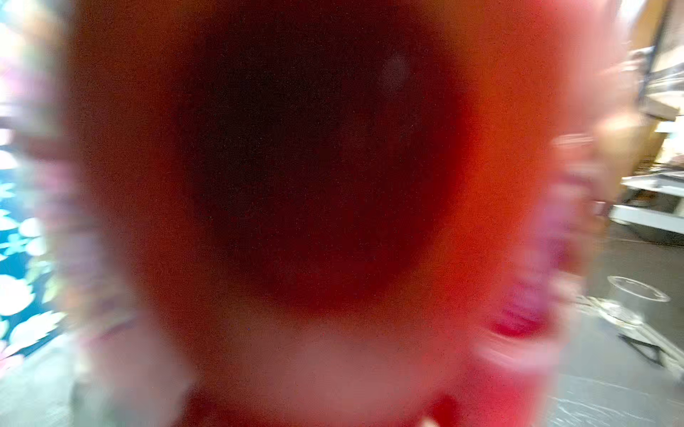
distance camera the point at x=53, y=262
2.9 inches.
